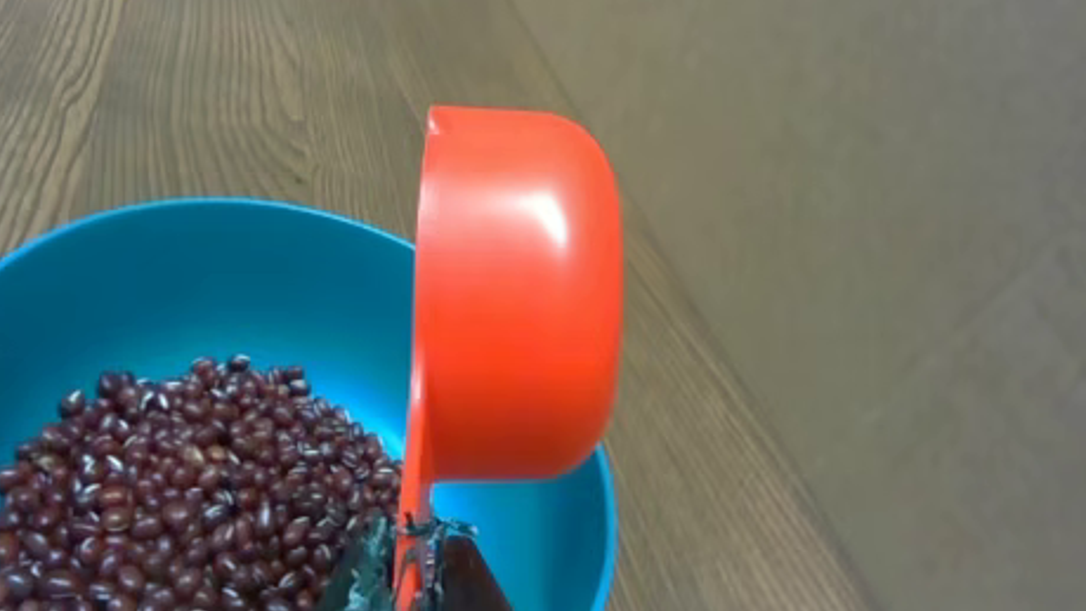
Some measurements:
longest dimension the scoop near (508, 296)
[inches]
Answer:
2.1
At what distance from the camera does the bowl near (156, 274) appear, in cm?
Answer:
23.3
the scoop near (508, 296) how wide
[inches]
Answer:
1.1
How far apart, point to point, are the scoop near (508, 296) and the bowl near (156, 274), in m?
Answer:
0.162
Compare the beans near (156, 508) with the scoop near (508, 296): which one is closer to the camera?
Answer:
scoop
